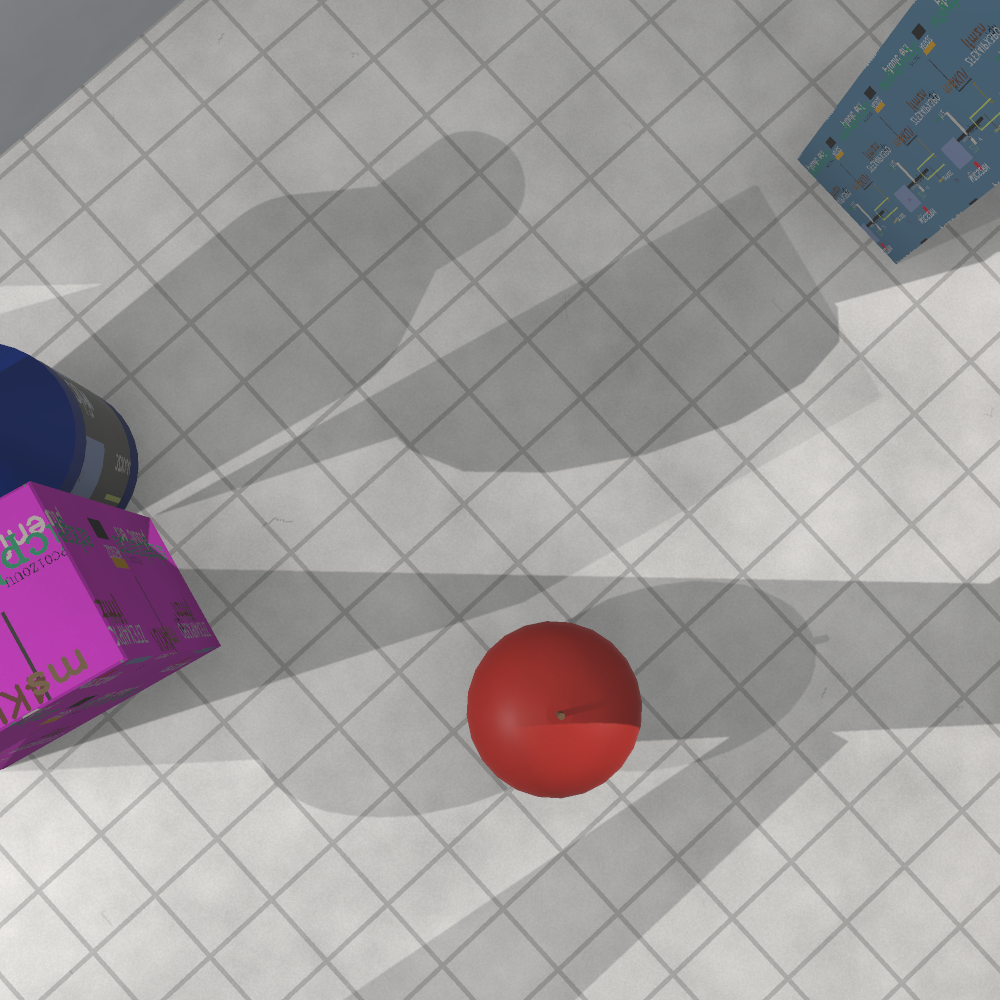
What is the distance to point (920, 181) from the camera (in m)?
0.538

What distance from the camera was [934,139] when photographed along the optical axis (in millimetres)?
507

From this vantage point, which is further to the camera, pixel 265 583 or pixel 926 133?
pixel 265 583

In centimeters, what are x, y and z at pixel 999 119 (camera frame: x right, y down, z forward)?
(16.1, -12.2, 46.4)

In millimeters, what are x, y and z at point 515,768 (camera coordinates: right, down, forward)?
(6, 100, 537)

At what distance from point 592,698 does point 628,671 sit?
0.024m

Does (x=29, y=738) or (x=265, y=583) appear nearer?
(x=29, y=738)

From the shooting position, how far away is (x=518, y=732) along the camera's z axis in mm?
531

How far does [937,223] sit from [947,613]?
6.34 inches

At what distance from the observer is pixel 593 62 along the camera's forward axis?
24.14 inches

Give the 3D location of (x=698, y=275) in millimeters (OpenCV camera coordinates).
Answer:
(83, -94, 607)

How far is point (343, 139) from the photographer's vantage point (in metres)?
0.607

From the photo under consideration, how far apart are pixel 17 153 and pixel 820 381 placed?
34.9 cm

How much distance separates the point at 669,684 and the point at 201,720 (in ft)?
0.629

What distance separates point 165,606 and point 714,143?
29.8 cm

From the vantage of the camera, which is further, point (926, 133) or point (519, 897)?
point (519, 897)

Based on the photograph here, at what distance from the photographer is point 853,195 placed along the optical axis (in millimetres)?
593

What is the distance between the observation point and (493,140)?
0.609 m

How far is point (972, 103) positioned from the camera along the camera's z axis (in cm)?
47.0

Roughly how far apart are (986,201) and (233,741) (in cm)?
38.8

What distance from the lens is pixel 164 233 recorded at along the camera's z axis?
1.975ft
